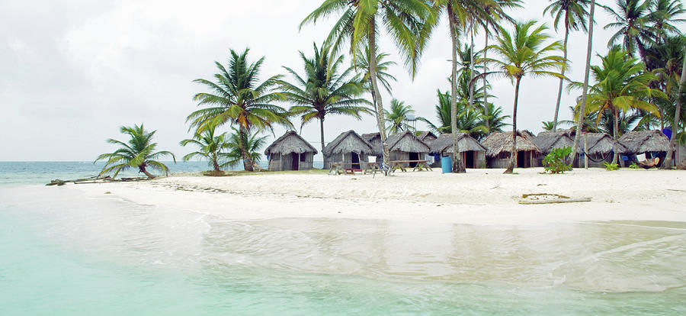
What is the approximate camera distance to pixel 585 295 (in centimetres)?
300

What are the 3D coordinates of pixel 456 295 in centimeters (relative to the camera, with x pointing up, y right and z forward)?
(-111, 91, 302)

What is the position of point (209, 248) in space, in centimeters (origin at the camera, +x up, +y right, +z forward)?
(-113, -168, 469)

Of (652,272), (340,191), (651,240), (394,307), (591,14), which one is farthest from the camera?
(591,14)

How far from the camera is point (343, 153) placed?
2366 cm

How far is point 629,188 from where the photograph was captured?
28.7 feet

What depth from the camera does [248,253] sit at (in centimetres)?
440

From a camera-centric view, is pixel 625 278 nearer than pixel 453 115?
Yes

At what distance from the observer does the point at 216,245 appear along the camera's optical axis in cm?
482

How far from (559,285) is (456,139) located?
13867 mm

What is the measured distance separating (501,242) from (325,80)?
2007cm

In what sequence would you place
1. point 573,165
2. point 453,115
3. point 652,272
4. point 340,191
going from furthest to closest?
point 573,165 > point 453,115 > point 340,191 > point 652,272

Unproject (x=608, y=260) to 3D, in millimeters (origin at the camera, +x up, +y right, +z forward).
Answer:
(-1039, 2692, 3793)

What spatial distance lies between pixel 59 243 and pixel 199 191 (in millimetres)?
6660

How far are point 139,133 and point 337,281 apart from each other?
1797 cm

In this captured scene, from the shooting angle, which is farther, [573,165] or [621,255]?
[573,165]

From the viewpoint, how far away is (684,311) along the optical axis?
104 inches

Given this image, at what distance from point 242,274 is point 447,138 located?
2558cm

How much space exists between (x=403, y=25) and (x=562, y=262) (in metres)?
11.6

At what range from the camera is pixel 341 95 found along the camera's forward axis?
23.4m

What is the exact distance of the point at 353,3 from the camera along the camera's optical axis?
1430 cm

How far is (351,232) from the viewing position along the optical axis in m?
5.29

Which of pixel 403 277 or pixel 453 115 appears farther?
pixel 453 115
